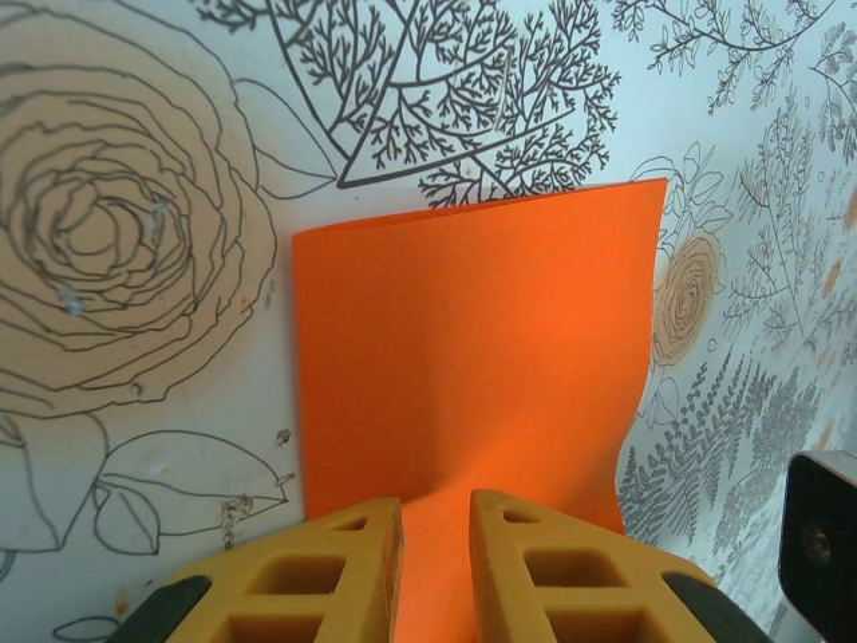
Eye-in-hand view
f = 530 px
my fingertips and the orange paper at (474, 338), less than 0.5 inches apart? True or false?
False
